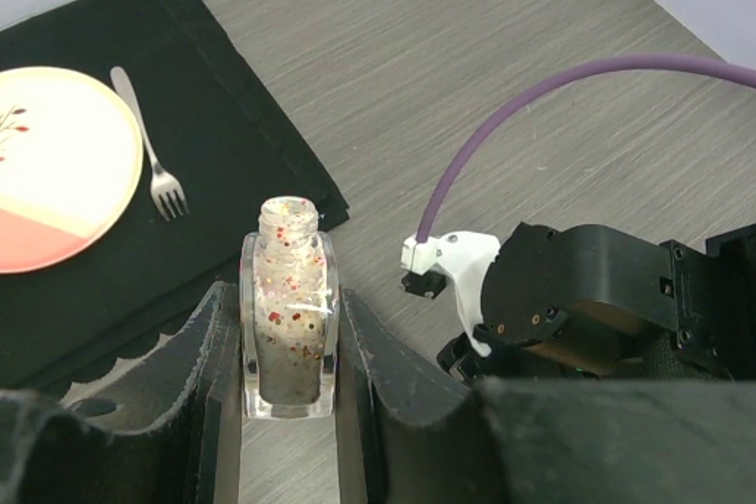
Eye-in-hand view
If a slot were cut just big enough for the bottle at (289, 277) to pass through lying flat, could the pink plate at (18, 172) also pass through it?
no
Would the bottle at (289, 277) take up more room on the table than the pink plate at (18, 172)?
no
